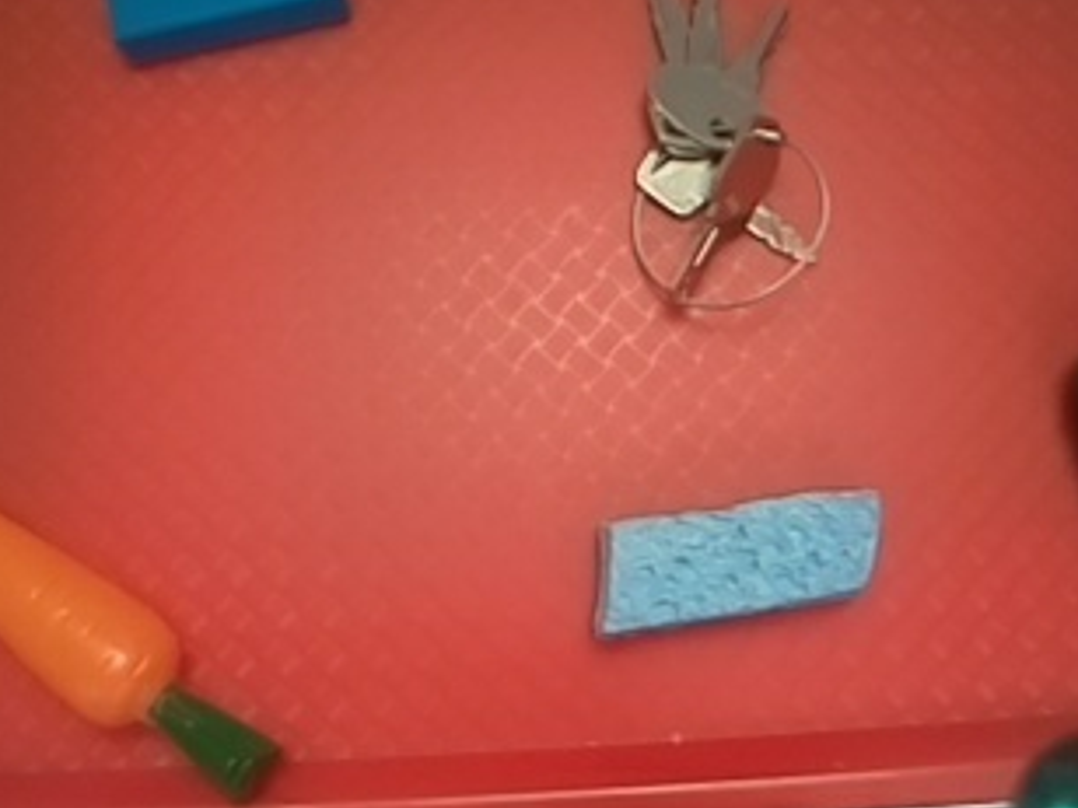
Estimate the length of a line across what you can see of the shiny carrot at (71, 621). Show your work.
Actual size ≈ 2.8 cm
Edge pixels: (29, 674), (103, 582)
Size in the image = √((103 - 29)² + (674 - 582)²) = 118 px
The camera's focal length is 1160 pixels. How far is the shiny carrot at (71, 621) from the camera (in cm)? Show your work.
Depth = focal length × actual size / size in the image = 1160 × 2.8 / 118 = 27.5 cm
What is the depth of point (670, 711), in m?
0.291
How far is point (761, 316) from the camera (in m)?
0.300
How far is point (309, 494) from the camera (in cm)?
29.4
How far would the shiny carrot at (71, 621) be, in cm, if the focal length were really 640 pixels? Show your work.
Depth = focal length × actual size / size in the image = 640 × 2.8 / 118 = 15.2 cm
